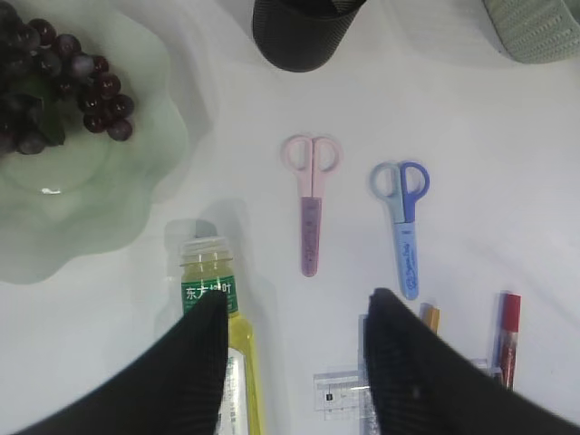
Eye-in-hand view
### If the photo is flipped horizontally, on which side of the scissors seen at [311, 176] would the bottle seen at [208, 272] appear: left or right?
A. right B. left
A

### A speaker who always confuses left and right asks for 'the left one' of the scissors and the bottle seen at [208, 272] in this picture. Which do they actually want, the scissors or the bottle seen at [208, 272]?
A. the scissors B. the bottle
A

